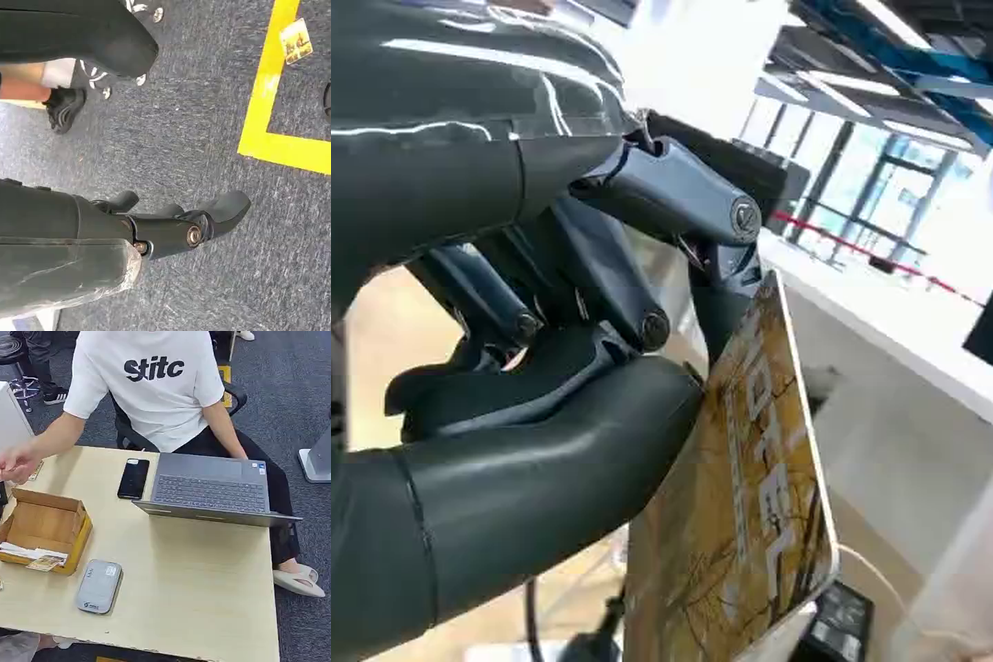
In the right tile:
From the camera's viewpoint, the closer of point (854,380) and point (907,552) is point (907,552).
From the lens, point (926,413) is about 69.8 cm away.
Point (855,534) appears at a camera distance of 70.3 cm.
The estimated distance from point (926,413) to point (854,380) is 12.1 cm.
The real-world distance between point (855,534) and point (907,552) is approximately 6.2 cm.
